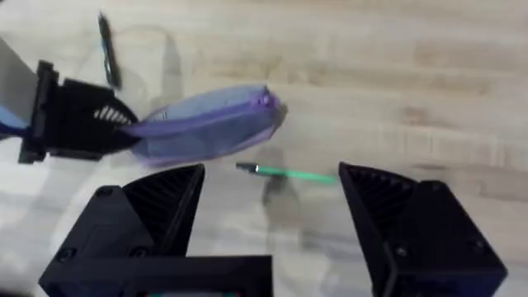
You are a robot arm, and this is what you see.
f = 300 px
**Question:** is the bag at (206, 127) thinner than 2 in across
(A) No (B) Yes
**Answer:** A

